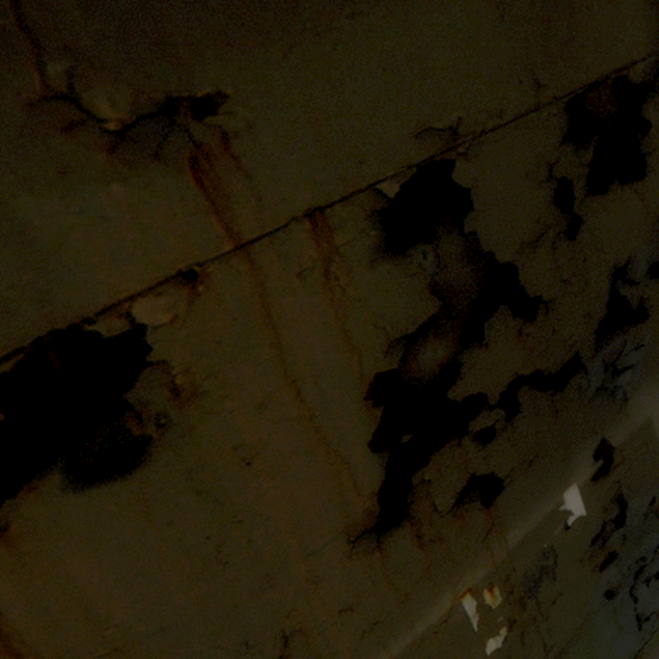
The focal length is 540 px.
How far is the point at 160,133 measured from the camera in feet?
2.59

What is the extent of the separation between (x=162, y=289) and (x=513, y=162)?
0.73 m

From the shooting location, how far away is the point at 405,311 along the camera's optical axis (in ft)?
3.34

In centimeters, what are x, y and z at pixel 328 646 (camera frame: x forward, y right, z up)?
(106, 0, -61)

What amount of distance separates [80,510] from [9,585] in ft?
0.41

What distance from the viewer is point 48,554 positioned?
2.66ft

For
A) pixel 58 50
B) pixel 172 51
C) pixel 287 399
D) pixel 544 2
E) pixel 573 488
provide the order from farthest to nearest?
pixel 573 488, pixel 544 2, pixel 287 399, pixel 172 51, pixel 58 50

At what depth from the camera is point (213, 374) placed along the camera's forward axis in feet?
2.87

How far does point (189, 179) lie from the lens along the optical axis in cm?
81

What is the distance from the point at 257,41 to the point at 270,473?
2.25 feet

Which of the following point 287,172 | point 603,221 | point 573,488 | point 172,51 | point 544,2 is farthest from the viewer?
point 573,488

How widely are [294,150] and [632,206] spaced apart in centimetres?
90

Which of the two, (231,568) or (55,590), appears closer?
(55,590)

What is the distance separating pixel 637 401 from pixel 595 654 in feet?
2.43

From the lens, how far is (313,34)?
2.82 ft

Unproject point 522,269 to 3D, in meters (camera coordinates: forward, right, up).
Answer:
(1.14, 0.42, 0.13)

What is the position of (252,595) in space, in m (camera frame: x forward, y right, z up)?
(0.97, -0.13, -0.46)

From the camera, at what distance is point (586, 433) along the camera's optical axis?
1325 millimetres

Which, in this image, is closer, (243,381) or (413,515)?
(243,381)

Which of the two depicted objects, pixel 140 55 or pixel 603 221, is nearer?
pixel 140 55

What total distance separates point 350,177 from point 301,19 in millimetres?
249

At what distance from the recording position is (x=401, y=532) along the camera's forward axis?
3.60ft

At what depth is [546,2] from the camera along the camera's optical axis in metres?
1.06
